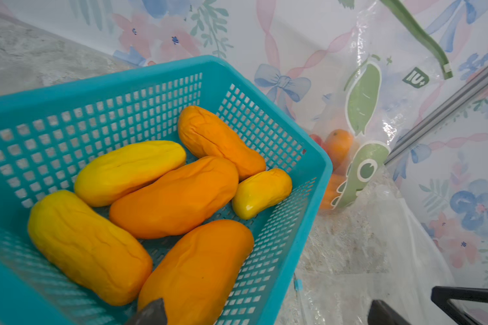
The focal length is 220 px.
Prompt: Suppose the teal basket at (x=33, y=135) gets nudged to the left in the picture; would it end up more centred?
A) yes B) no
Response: B)

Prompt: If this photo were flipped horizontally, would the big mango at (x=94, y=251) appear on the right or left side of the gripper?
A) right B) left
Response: A)

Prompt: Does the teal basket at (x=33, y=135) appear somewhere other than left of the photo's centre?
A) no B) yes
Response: A)

